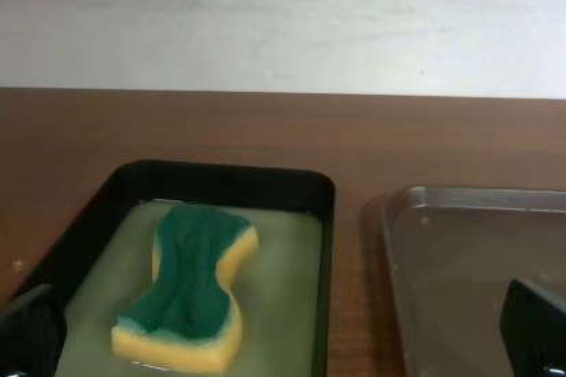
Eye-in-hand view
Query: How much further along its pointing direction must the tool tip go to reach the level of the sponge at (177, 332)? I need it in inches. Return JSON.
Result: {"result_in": 4.3}
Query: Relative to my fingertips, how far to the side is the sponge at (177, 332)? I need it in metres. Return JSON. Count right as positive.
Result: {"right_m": -0.062}
